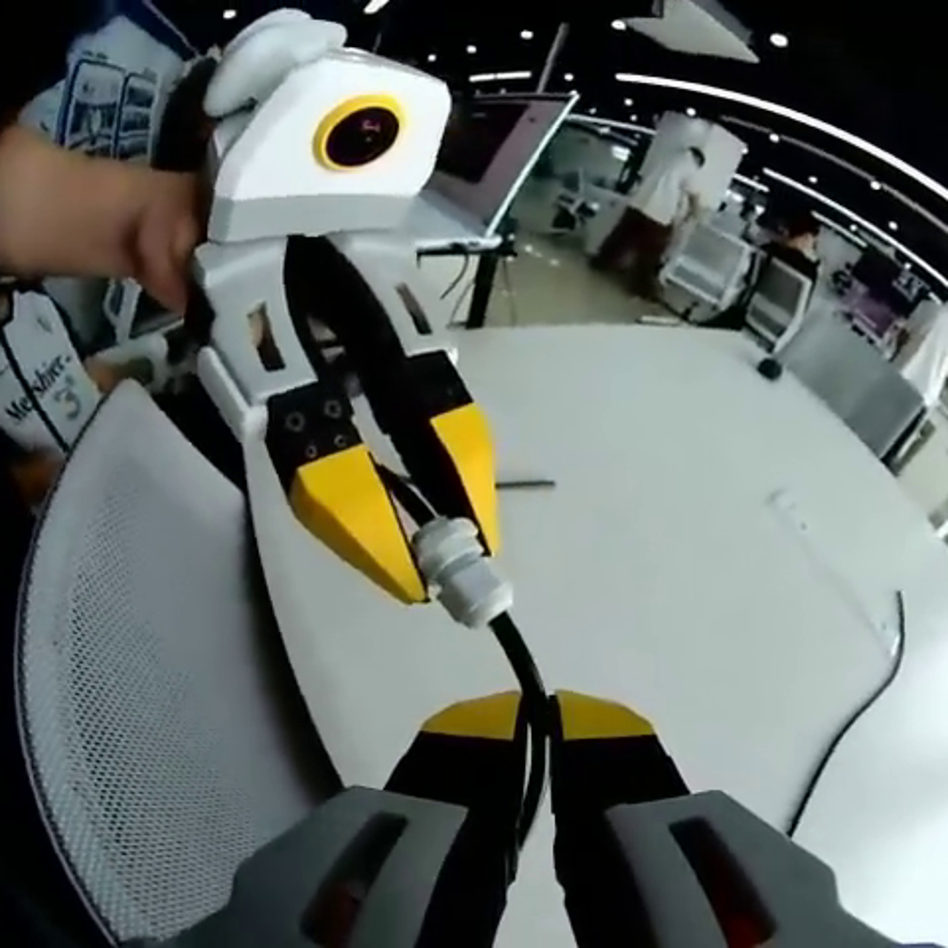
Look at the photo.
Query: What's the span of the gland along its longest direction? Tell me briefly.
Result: I'd say 32 mm.
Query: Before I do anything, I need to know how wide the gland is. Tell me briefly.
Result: That'd be about 19 mm.
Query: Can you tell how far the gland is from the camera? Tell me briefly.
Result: Somewhere near 113 mm.
